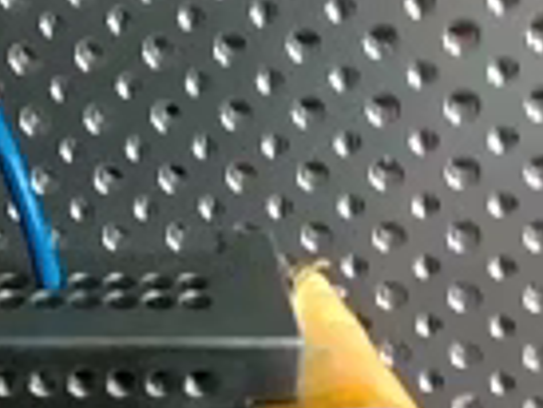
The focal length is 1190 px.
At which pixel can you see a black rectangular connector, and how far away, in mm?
[85,334], 111 mm

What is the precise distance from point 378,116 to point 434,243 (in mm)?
41

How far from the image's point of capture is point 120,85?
33.7cm

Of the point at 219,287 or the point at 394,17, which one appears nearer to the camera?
the point at 219,287

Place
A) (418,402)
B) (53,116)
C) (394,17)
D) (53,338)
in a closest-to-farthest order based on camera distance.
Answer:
1. (53,338)
2. (394,17)
3. (53,116)
4. (418,402)

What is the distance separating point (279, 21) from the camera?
0.323 meters

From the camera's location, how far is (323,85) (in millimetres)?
331

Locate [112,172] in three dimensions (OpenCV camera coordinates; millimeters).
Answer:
(-47, -9, 352)

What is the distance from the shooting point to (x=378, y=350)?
370mm

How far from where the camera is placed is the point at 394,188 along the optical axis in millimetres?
344

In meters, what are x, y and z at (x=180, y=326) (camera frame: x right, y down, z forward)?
(-0.009, 0.012, 0.114)

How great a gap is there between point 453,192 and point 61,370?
24.2 cm

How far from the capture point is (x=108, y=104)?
0.339 metres

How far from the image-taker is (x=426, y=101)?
0.330m

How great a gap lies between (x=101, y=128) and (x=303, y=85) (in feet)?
0.198

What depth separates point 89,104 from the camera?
34.0cm

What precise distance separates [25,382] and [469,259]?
253 millimetres
